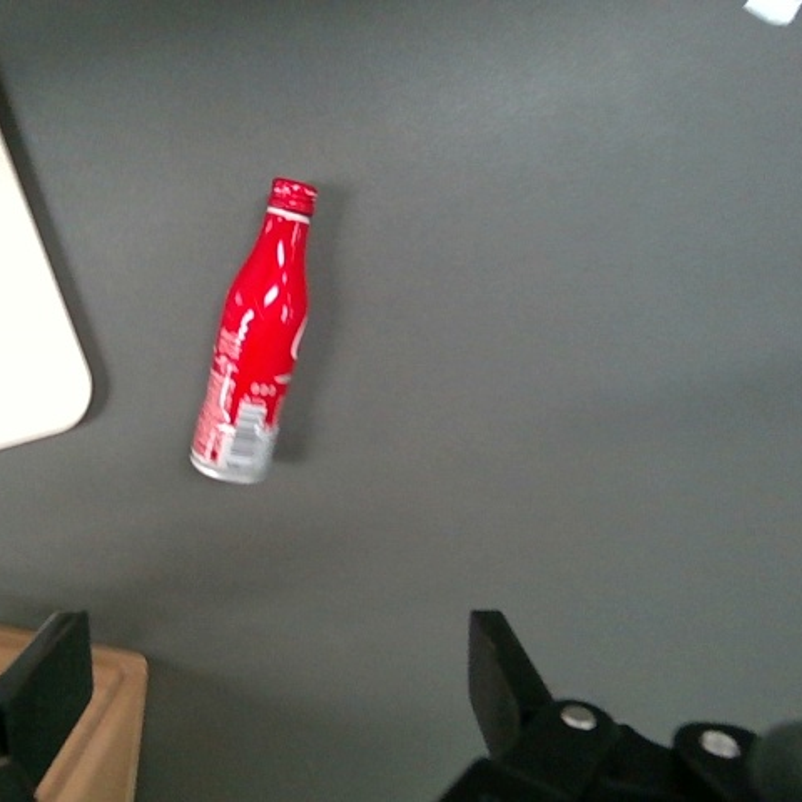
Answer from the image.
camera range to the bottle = 38 centimetres
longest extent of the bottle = 19 centimetres
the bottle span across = 5 centimetres
